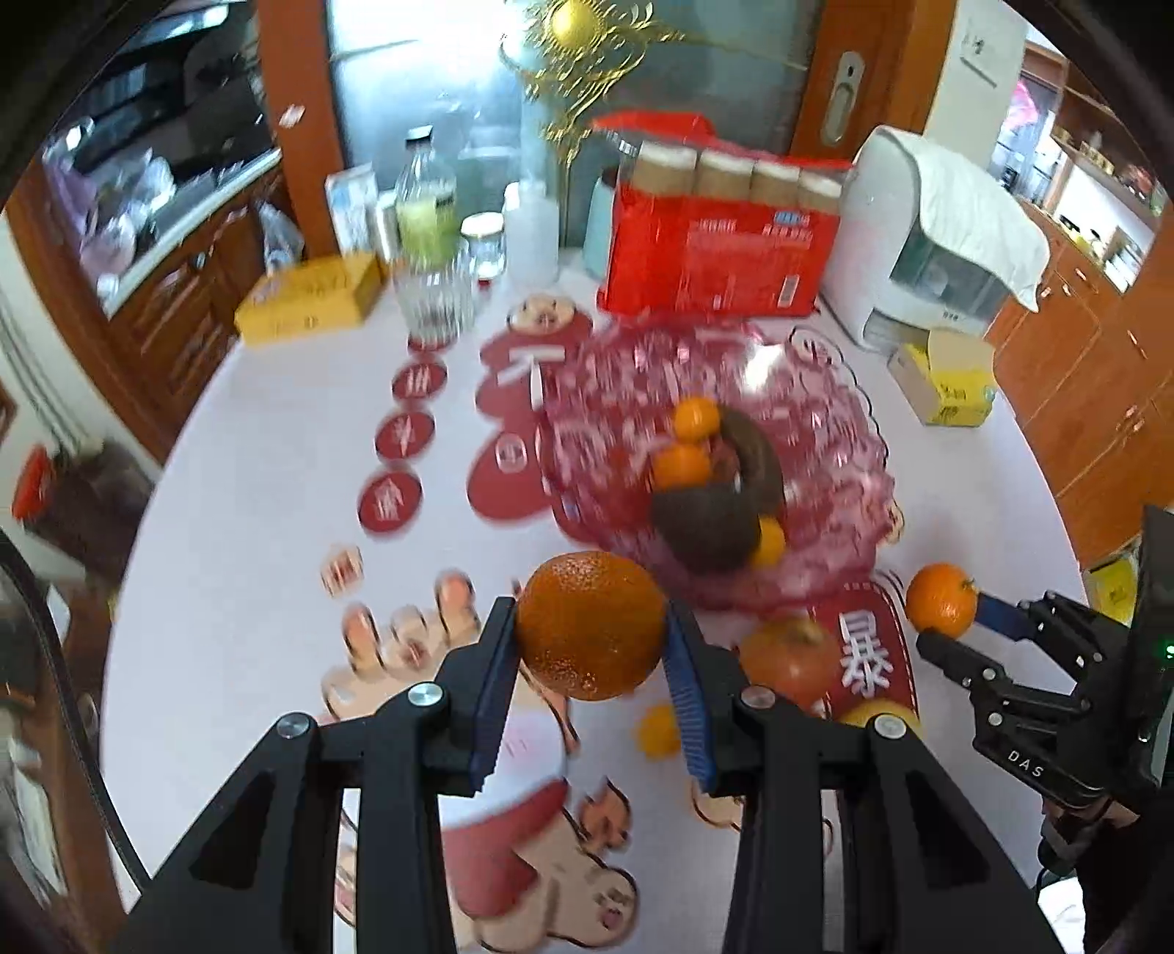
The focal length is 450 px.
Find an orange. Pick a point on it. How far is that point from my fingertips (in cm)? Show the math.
Where the fingertips would meet: pixel (583, 616), depth ≈ 13.1 cm
Orange: pixel (588, 624), depth ≈ 10.1 cm
Ahead = object depth − fingertip depth = 10.1 − 13.1 = -3.0 cm
Right of the fingertips ≈ 0.1 cm
Down from the fingertips ≈ -0.6 cm
Distance = √(ahead² + right² + down²) = √((-3.0)² + 0.1² + (-0.6)²) = 3.1 cm
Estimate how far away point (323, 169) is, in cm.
40.1
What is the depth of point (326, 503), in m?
0.333
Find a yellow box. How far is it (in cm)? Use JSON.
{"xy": [332, 293], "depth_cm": 41.8}
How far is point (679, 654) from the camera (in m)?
0.098
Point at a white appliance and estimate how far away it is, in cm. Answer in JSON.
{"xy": [890, 282], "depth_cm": 38.6}
